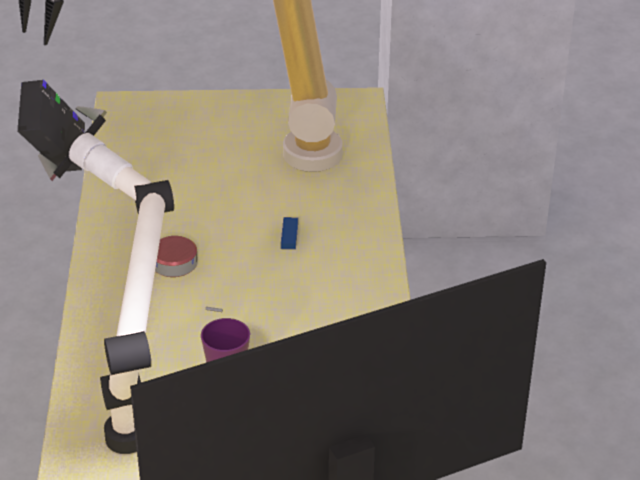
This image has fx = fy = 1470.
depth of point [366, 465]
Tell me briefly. The depth is 195 centimeters.
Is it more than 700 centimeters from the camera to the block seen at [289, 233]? No.
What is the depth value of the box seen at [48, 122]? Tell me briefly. 246 centimeters from the camera.
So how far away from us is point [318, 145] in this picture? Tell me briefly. About 289 centimeters.
